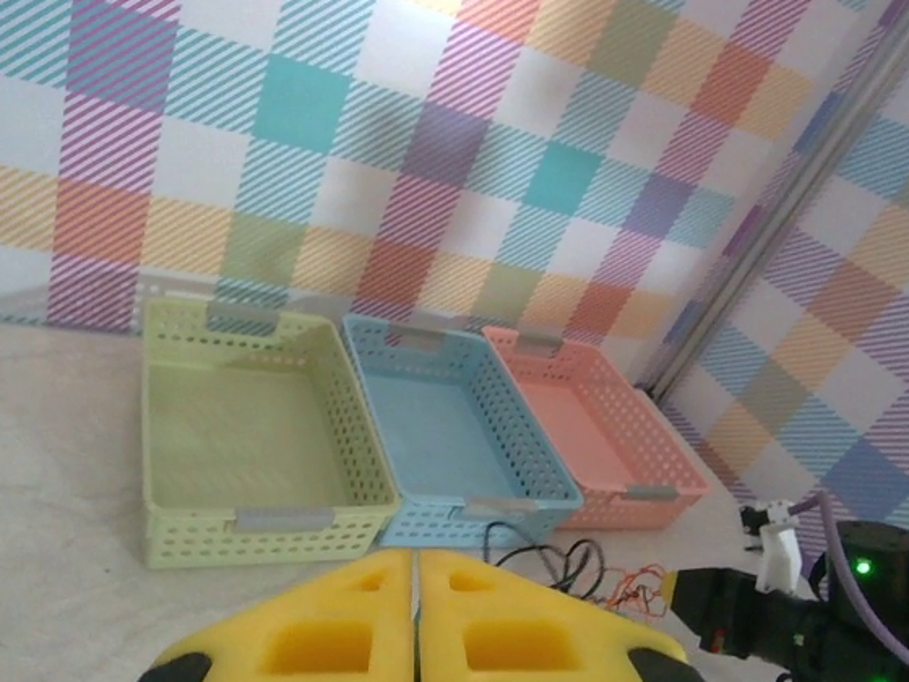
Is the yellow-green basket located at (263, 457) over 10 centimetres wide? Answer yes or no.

Yes.

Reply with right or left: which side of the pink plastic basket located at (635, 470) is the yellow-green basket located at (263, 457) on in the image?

Left.

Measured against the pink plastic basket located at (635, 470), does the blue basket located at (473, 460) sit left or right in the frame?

Left.

